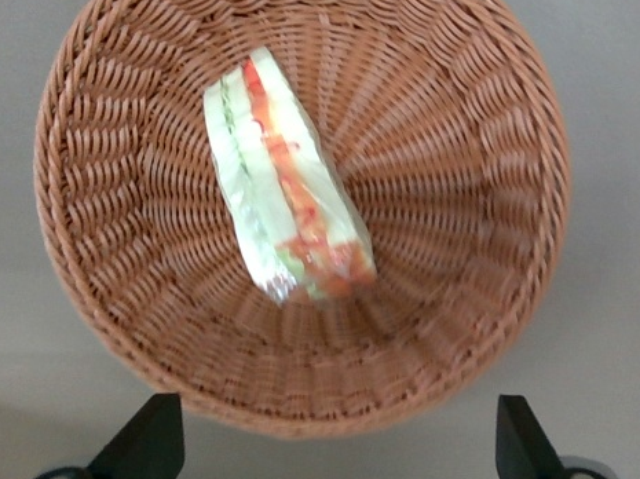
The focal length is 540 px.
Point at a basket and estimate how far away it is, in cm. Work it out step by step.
Pixel: (417, 76)
Endpoints: (35, 172), (567, 172)
Apparent span = 567 − 35 = 532 px
Actual span ≈ 28.9 cm
Depth = focal length × actual span ÷ apparent span = 540 × 28.9 ÷ 532 = 29.3 cm
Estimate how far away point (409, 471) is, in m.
0.399
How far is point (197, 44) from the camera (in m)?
0.314
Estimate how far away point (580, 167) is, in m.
0.340
